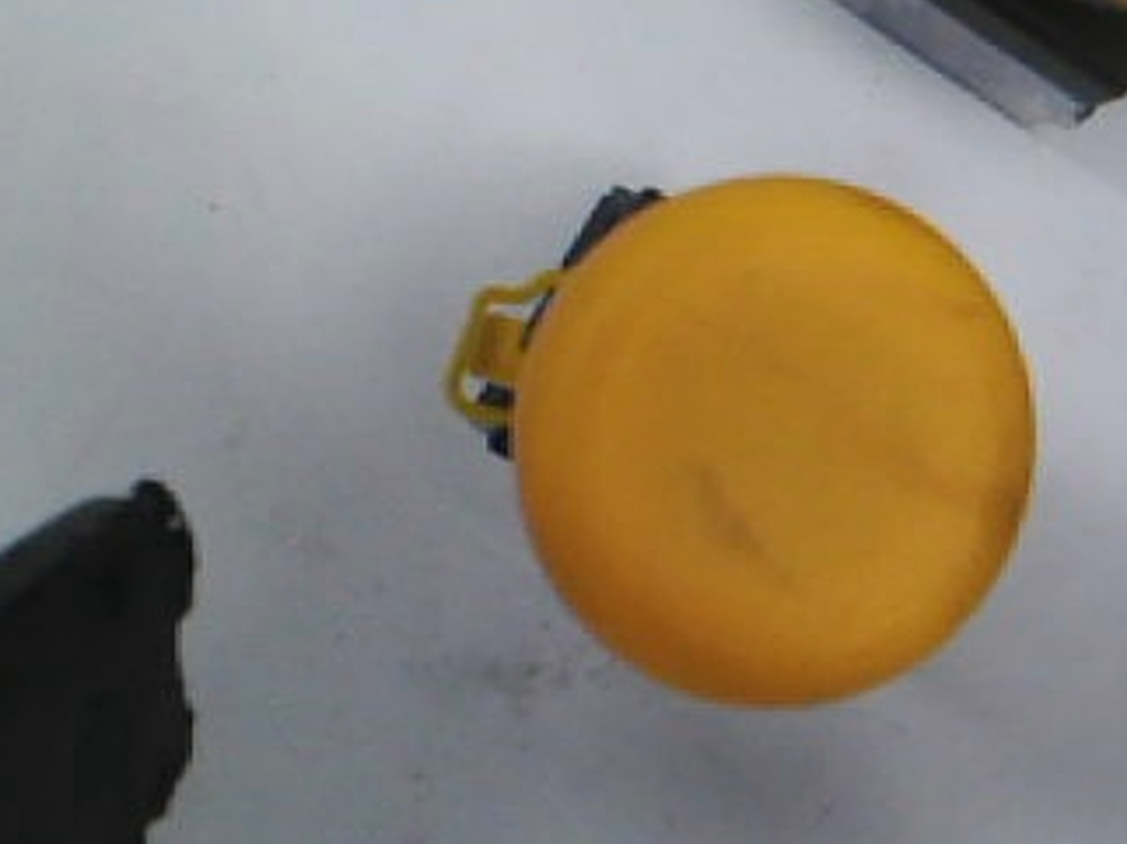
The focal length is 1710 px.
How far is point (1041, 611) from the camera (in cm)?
20.2
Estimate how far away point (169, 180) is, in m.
0.19
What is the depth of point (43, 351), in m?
0.18
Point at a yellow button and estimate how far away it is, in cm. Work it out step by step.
Location: (775, 411)
Endpoints: (773, 180), (773, 702)
Size in pixels = 702 − 180 = 522 px
Actual size ≈ 3.8 cm
Depth = focal length × actual size / size in pixels = 1710 × 3.8 / 522 = 12.4 cm
